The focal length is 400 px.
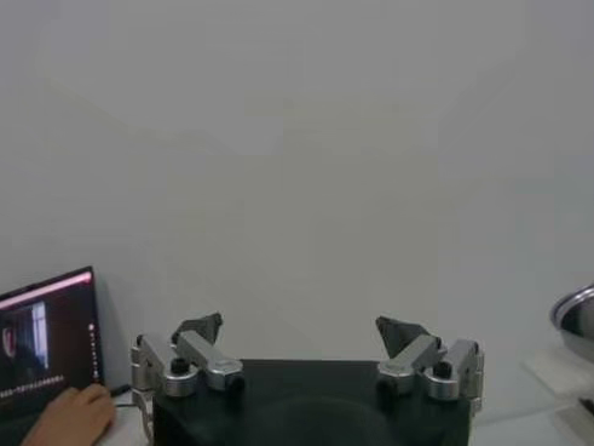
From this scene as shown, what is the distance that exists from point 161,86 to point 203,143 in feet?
0.460

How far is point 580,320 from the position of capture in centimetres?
43.4

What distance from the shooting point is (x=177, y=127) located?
0.742m

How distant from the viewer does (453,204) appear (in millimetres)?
659

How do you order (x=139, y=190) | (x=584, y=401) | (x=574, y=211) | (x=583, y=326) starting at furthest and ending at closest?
1. (x=139, y=190)
2. (x=574, y=211)
3. (x=583, y=326)
4. (x=584, y=401)

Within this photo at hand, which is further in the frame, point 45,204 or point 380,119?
point 45,204

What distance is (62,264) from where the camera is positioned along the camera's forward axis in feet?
2.595

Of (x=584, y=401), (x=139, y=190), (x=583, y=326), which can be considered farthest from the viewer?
(x=139, y=190)

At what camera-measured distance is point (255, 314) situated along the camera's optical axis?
2.354 ft

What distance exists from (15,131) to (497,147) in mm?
925

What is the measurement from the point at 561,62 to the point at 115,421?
855mm

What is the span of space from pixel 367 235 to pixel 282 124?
0.805 ft

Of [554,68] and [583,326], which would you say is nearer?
[583,326]

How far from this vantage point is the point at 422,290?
668mm

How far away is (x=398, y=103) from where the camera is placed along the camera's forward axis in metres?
0.672

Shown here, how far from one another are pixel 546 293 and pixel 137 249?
2.353 feet

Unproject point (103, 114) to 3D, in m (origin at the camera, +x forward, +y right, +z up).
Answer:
(0.768, -0.381, 0.213)

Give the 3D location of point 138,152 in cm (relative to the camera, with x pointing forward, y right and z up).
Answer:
(75.7, -30.6, 13.6)

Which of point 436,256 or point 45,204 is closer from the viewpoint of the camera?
point 436,256

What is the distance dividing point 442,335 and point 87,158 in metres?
0.736

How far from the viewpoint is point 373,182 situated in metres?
0.681

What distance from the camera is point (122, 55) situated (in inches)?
29.83

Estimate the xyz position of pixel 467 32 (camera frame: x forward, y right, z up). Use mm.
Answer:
(652, 277, 310)
